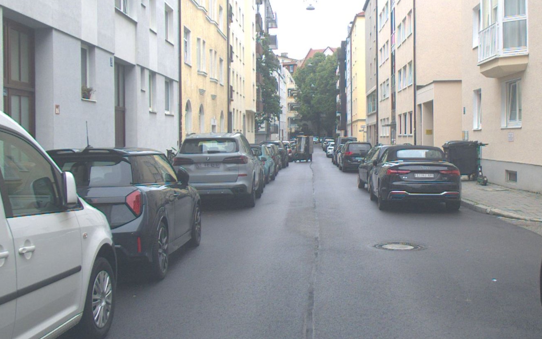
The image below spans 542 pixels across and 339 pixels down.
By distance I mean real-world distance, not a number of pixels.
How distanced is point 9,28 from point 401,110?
31.1 m

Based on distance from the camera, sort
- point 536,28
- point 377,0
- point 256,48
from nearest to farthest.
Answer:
point 536,28 < point 377,0 < point 256,48

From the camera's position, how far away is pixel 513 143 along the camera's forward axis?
19.0 m

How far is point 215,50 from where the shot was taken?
1554 inches

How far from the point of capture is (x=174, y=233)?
25.1 feet

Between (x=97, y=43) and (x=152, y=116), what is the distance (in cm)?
632

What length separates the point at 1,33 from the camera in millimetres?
12554

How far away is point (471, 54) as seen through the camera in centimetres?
2365

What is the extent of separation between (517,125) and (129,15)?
42.0 ft

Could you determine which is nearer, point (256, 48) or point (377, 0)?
point (377, 0)

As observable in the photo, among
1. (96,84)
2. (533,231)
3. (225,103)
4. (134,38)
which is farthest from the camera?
(225,103)

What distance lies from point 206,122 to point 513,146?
21.1 meters

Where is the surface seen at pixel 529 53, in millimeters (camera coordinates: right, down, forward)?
(6948, -2973, 17349)

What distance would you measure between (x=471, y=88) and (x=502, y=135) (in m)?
4.12

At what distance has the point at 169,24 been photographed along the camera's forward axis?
28.0 m

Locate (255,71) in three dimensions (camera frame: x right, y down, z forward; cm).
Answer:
(-148, -896, 6416)

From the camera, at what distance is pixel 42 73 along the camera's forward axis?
49.7 feet

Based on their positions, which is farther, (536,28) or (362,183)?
(362,183)

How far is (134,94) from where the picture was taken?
2229cm

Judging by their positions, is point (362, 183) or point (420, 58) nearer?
point (362, 183)

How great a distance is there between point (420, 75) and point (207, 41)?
12.0 m

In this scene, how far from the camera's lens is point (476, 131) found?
23.1 metres

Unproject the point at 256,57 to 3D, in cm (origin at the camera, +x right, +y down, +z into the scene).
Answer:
(-147, -1109, 6924)
